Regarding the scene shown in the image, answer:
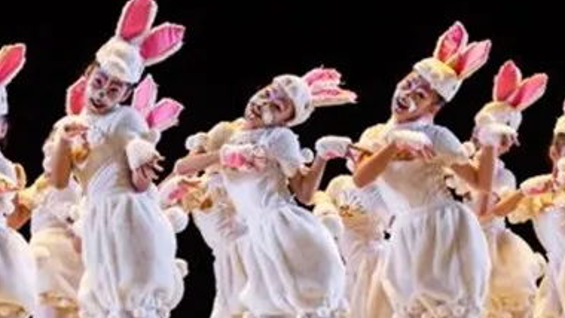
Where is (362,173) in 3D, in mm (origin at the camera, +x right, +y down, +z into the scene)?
(277, 49, 14568)

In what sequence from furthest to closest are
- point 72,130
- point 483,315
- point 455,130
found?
point 455,130 > point 483,315 > point 72,130

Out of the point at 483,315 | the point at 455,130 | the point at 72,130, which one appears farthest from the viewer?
the point at 455,130

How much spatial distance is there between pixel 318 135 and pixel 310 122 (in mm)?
124

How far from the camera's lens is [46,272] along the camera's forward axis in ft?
53.5

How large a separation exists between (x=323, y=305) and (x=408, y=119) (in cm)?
91

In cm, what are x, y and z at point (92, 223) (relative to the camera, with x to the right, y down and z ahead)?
(-63, 22, 1398)

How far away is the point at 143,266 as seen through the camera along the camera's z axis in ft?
45.5

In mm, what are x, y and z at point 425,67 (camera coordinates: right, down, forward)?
(509, -324, 14816)

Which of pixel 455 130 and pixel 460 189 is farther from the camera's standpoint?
pixel 455 130

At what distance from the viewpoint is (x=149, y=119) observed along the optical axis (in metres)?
15.3

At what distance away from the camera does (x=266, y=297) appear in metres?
14.4

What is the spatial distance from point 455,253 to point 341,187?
2.30 metres

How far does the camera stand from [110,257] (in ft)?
45.5

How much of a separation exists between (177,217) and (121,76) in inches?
114

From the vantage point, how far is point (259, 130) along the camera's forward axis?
1446cm

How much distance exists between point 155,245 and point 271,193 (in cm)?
67

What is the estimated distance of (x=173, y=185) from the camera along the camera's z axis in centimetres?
1577

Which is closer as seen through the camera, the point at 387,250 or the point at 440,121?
the point at 387,250

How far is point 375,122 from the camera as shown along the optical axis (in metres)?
21.5

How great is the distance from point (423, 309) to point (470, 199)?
6.50ft

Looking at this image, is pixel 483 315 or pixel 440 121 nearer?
pixel 483 315

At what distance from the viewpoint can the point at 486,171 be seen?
14.9 m
